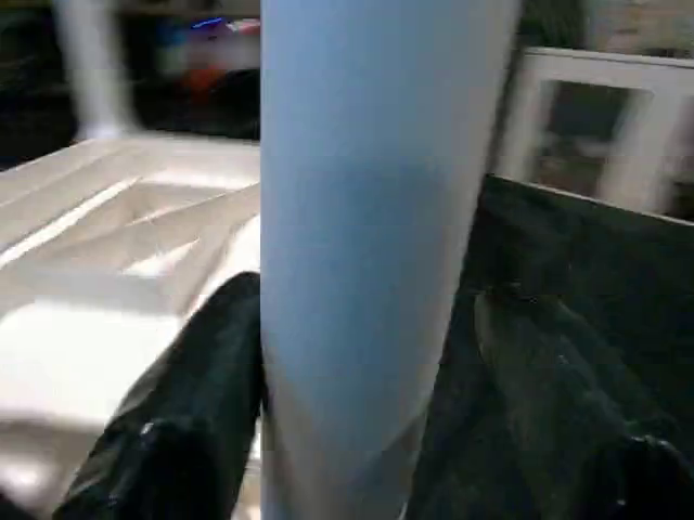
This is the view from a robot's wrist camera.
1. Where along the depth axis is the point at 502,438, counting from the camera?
0.212 meters.
